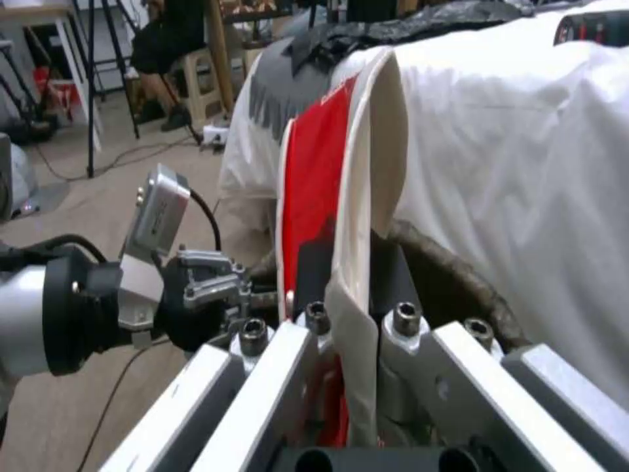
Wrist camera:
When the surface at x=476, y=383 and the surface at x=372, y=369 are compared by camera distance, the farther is the surface at x=372, y=369.
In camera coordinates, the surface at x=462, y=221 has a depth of 35.5 centimeters.
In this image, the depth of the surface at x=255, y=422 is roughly 6.5 centimeters.
